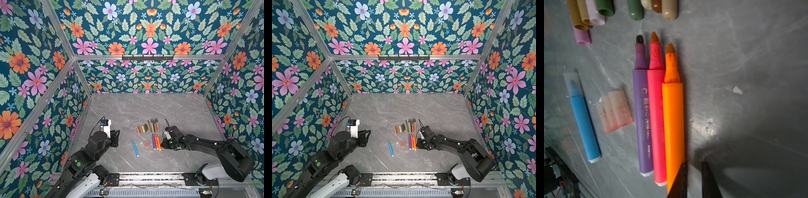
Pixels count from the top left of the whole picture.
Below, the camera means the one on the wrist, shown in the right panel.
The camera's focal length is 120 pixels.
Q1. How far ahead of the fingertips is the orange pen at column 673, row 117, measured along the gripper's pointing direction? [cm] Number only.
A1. 1.1

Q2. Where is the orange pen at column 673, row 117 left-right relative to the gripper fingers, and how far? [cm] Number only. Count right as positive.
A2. -1.4

